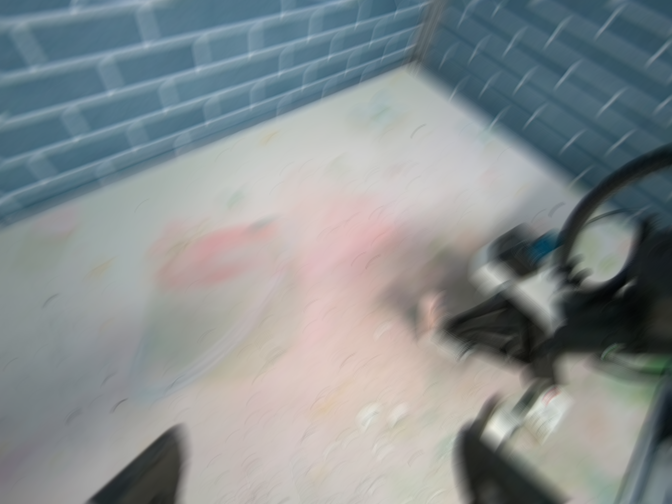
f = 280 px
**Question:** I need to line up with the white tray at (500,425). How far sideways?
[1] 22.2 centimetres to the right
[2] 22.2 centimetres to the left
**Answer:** [1]

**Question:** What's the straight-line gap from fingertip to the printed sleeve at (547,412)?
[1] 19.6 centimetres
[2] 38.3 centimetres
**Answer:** [2]

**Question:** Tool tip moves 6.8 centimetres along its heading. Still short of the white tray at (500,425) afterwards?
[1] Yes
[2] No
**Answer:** [1]

